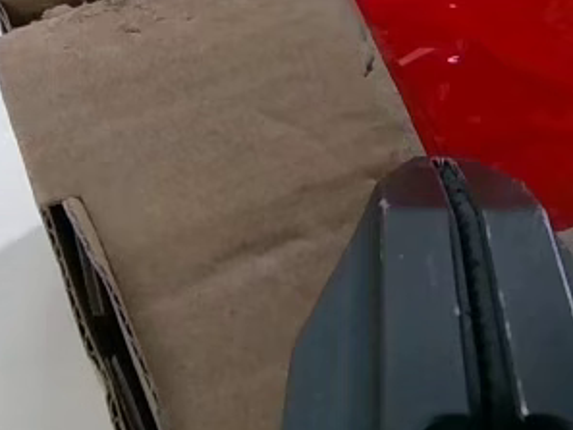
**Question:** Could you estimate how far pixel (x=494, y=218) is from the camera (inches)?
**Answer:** Estimated at 2.8 inches.

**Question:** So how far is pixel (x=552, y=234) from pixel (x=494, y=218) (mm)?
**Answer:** It comes to 6 millimetres.

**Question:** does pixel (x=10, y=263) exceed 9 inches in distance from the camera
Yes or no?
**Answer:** no

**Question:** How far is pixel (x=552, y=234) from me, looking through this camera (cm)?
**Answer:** About 7.3 centimetres from the camera.

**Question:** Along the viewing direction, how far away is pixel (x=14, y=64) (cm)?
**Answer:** Maybe 11.7 centimetres.

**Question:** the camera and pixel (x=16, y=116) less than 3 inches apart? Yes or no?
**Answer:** no

